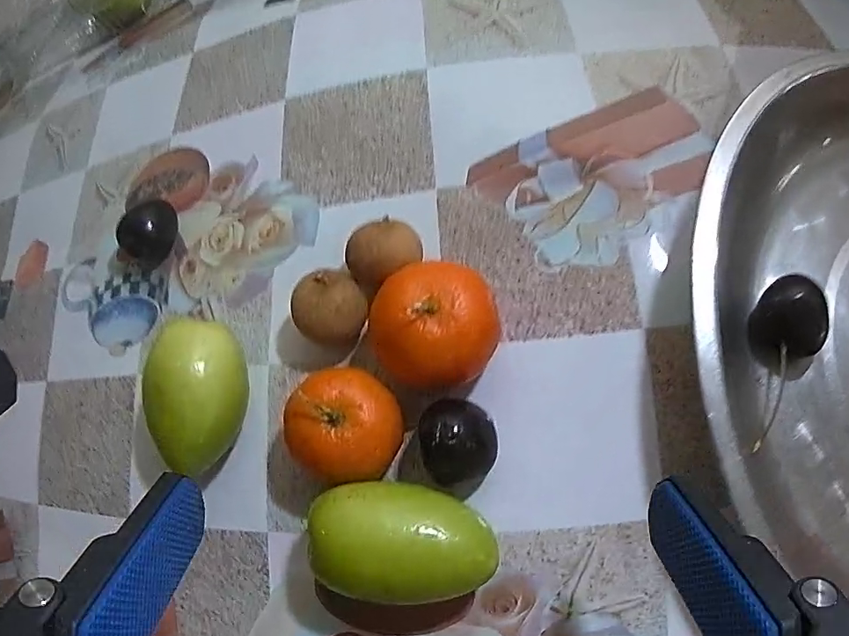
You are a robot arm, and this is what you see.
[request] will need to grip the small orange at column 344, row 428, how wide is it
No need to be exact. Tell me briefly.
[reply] 35 mm or so.
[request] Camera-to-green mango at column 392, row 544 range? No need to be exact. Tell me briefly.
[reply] Roughly 133 mm.
